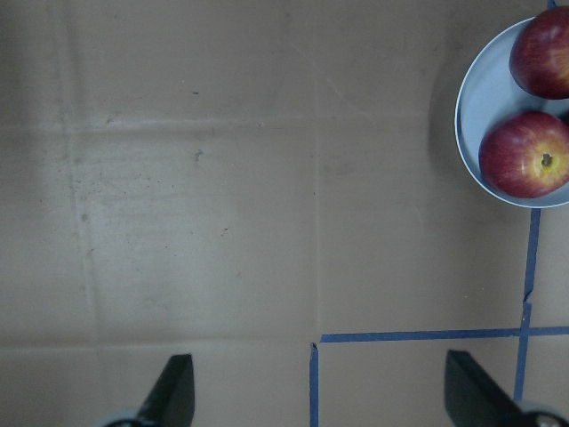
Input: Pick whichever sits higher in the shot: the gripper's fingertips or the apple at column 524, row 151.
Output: the apple at column 524, row 151
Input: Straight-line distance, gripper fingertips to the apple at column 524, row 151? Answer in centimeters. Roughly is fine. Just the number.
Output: 30
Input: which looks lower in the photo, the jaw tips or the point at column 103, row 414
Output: the point at column 103, row 414
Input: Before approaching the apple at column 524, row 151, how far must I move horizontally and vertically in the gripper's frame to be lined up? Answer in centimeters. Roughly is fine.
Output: right 19; up 9
